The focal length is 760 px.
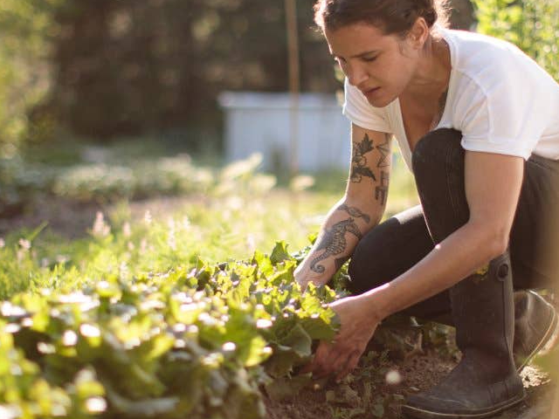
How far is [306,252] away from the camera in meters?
2.41

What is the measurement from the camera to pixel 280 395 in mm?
1841

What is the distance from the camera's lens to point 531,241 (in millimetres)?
2112

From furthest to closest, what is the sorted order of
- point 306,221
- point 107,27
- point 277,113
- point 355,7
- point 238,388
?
point 107,27
point 277,113
point 306,221
point 355,7
point 238,388

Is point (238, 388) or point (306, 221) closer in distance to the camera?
point (238, 388)

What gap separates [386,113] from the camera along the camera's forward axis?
7.52 feet

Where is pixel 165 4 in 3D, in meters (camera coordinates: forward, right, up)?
(16.84, -2.51, 4.53)

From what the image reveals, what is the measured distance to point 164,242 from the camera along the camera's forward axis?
3.33m

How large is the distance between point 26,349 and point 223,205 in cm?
398

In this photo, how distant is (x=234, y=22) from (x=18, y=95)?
19.6 feet

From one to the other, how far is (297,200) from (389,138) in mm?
4465

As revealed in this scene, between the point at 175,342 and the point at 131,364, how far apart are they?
0.12 m

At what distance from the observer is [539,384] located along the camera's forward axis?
2.17 metres

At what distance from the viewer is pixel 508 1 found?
3355mm

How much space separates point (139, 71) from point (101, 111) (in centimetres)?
126

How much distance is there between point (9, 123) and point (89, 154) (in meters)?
3.08

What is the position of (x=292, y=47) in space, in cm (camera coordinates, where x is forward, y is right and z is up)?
(667, 11, 143)

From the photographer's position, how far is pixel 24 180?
594 centimetres

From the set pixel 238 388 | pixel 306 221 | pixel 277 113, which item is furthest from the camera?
pixel 277 113

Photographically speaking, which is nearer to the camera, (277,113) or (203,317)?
(203,317)

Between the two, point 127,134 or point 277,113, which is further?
point 127,134

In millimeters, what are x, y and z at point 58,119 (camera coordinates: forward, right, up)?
(16225, -4637, 1912)

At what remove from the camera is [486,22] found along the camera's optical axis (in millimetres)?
3369
